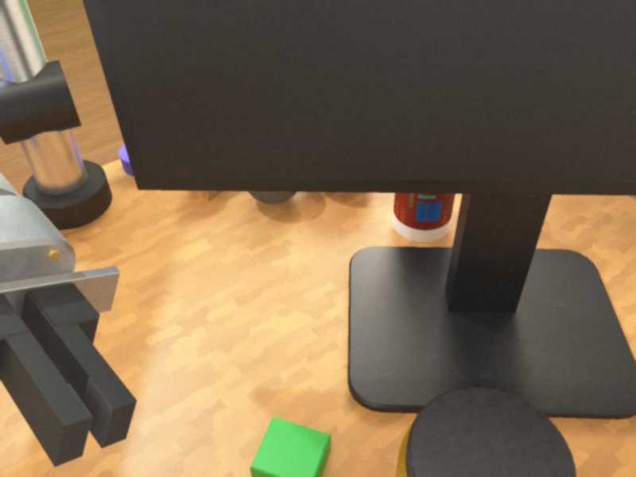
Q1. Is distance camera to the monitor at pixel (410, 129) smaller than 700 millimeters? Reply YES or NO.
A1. YES

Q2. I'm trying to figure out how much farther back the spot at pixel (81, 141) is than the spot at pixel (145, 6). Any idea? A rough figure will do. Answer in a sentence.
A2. The camera's distance to the spot at pixel (81, 141) is greater than its distance to the spot at pixel (145, 6) by 1946 millimeters.

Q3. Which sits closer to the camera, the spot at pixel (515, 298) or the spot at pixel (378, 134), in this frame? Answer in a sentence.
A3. Out of the spot at pixel (515, 298) and the spot at pixel (378, 134), closest to the camera is the spot at pixel (378, 134).

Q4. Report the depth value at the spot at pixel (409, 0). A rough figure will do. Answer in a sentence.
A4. The picture puts the spot at pixel (409, 0) at a depth of 310 millimeters.

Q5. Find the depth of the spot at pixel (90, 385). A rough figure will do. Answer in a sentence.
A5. The distance from the camera to the spot at pixel (90, 385) comes out to 220 millimeters.

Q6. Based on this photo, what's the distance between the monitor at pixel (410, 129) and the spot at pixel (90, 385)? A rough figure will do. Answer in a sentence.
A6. The vector from the monitor at pixel (410, 129) to the spot at pixel (90, 385) has a length of 235 millimeters.

